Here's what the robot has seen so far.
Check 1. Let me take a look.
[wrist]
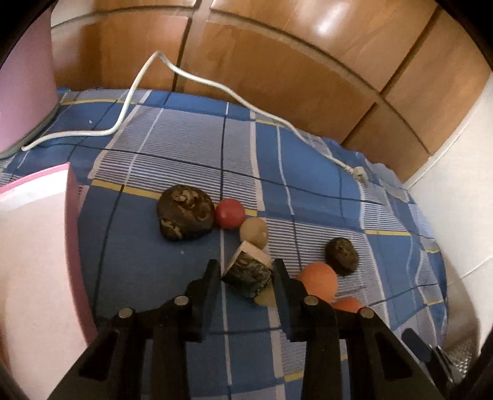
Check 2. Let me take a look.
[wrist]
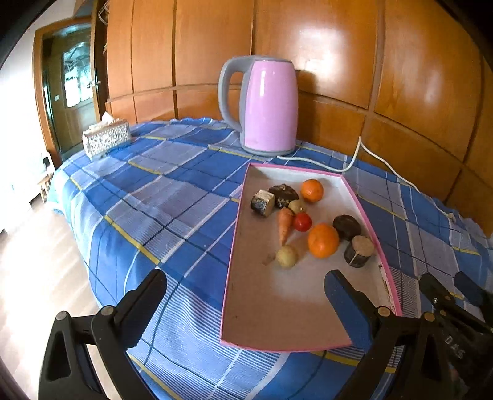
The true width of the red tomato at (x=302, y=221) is 2.7 centimetres.
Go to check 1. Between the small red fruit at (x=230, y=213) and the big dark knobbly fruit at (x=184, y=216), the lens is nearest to the big dark knobbly fruit.
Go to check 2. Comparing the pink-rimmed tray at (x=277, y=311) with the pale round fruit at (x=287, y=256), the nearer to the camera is the pink-rimmed tray.
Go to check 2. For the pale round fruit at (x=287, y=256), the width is 2.4 centimetres.
